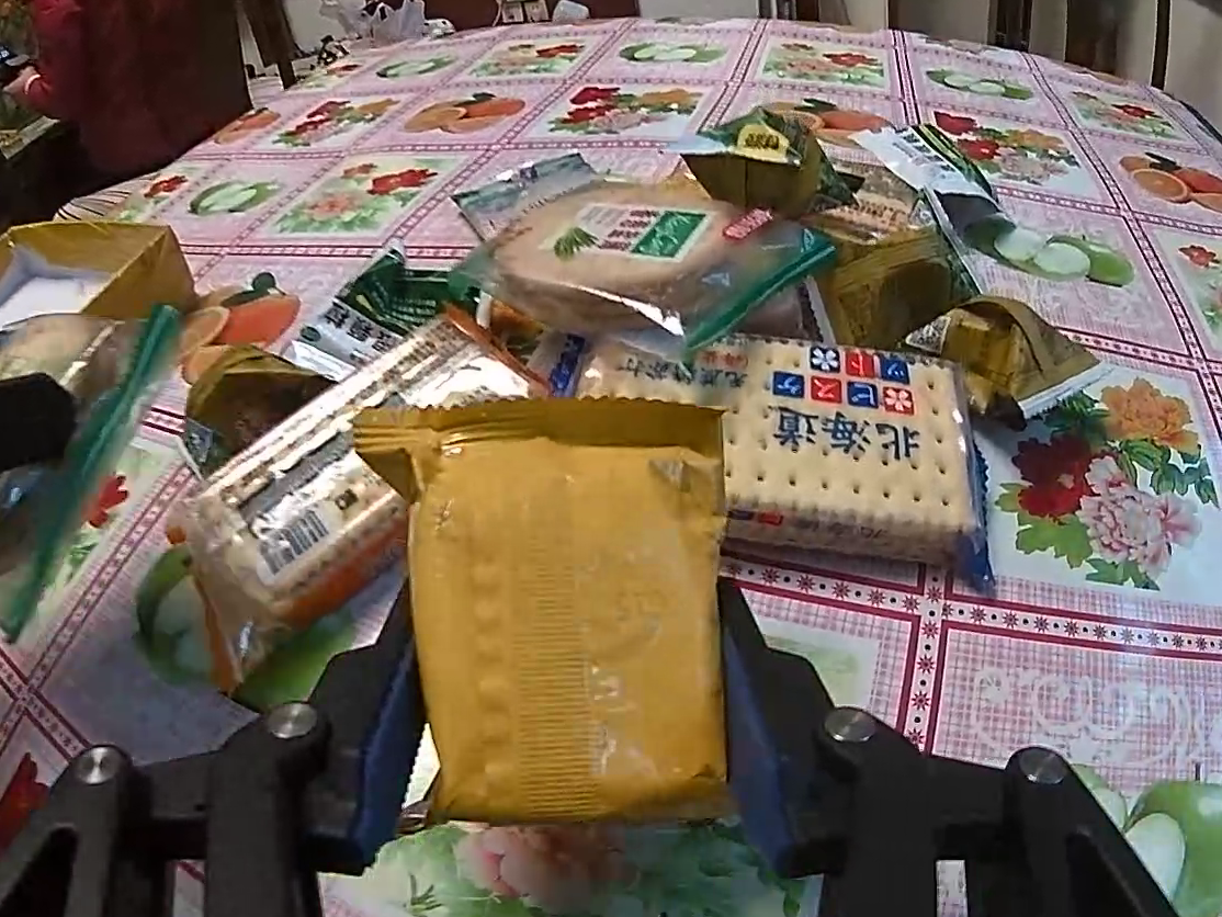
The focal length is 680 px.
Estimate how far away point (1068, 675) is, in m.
0.121
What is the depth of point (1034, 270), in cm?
22.5
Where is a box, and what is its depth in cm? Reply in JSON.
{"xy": [70, 253], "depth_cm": 34.2}
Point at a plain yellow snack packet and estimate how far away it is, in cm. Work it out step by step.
Location: (574, 582)
Edges: (412, 614), (716, 605)
Span in pixels = √((716 - 412)² + (614 - 605)²) = 304 px
Real span ≈ 4.2 cm
Depth = focal length × real span / span in pixels = 680 × 4.2 / 304 = 9.4 cm
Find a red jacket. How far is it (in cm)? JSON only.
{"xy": [102, 23], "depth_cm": 93.4}
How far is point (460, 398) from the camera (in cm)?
19.0
